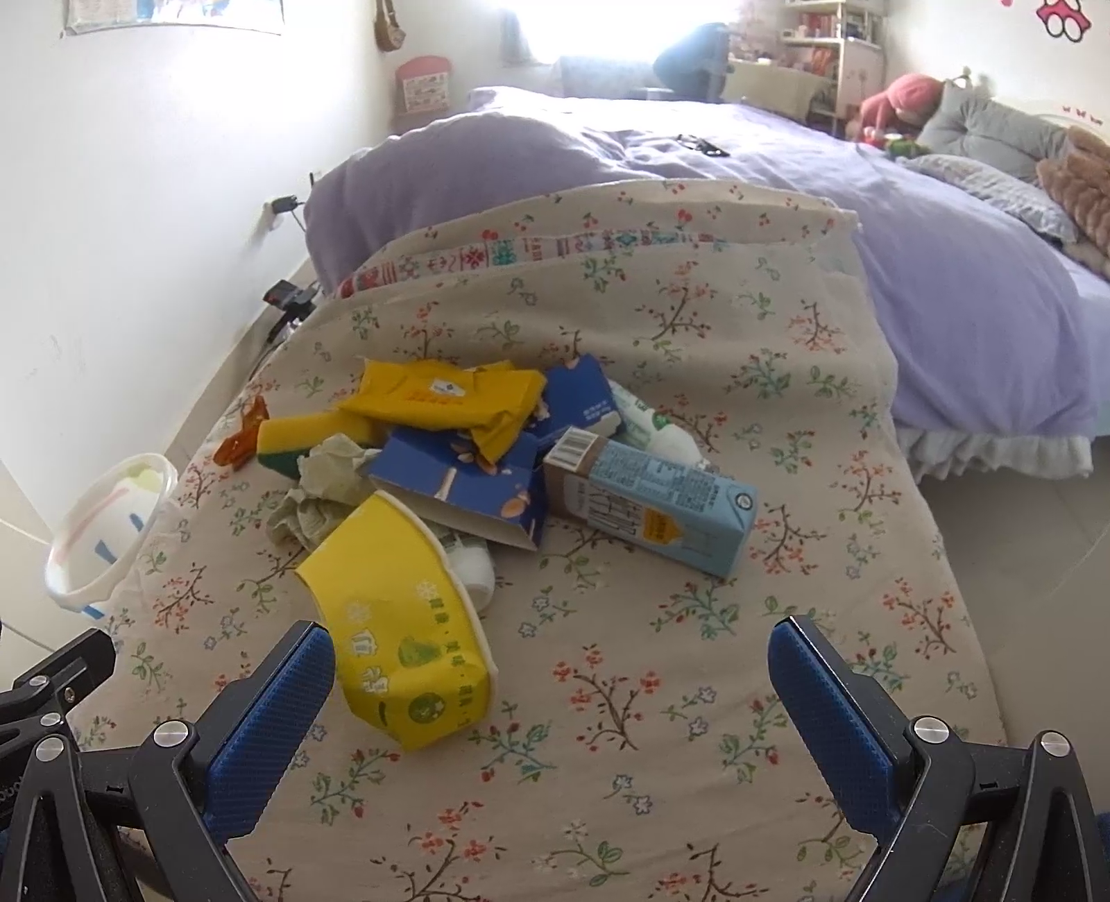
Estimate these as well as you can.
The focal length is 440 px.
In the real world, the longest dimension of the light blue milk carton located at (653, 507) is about 129 millimeters.
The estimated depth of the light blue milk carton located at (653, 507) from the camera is 248 millimeters.
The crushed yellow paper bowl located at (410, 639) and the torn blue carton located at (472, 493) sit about 100 millimeters from each other.
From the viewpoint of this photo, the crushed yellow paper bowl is 197 millimeters away.
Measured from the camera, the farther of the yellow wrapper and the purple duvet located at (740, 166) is the purple duvet.
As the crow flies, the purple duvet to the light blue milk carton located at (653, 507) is 375 millimeters.
